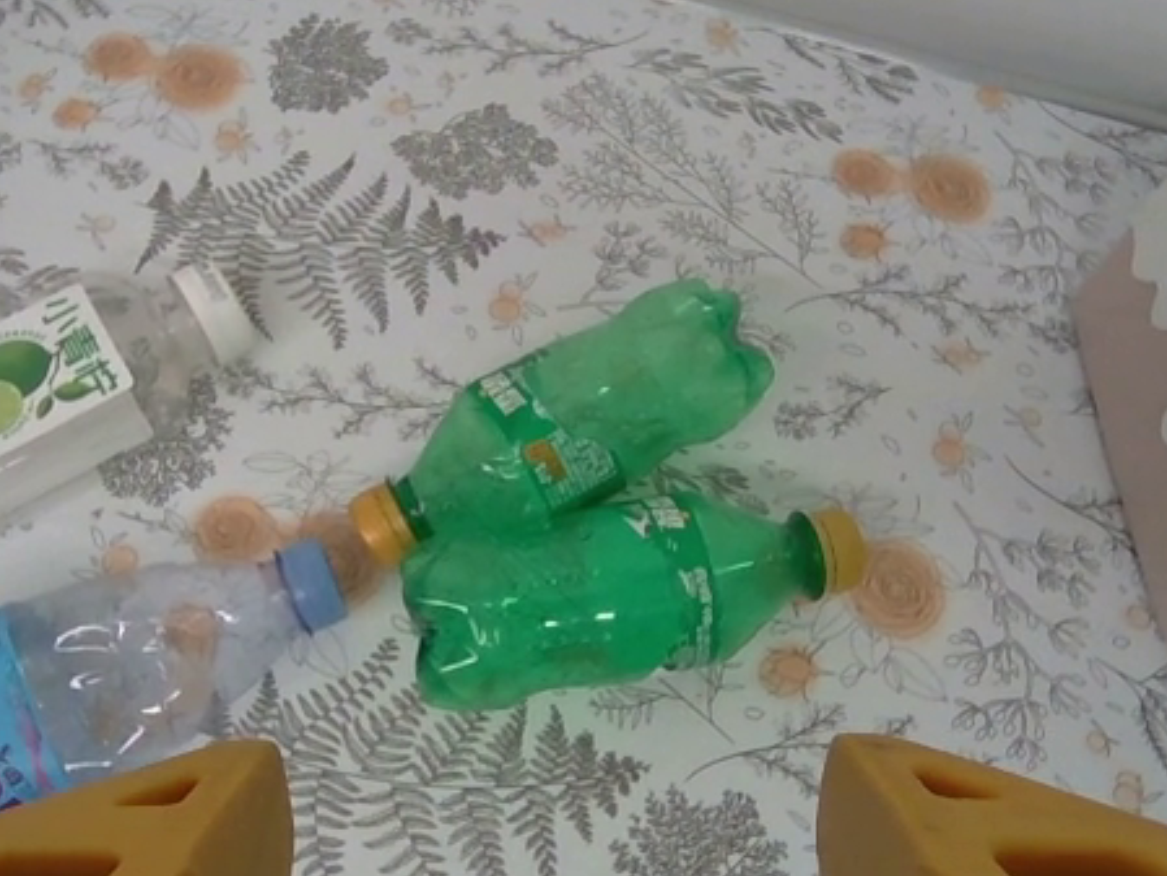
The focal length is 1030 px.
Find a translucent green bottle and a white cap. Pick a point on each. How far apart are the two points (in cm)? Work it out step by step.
Translucent green bottle: at (617, 593), depth ≈ 33.0 cm
White cap: at (201, 287), depth ≈ 39.0 cm
Gap in the image plane ≈ 18.7 cm
Depth gap = 39.0 - 33.0 = 6.0 cm
Straight-line distance = √(gap in the image plane² + depth gap²) = √(18.7² + 6.0²) = 19.6 cm
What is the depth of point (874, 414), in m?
0.43
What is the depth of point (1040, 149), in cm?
49.6
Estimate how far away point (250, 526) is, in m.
0.39
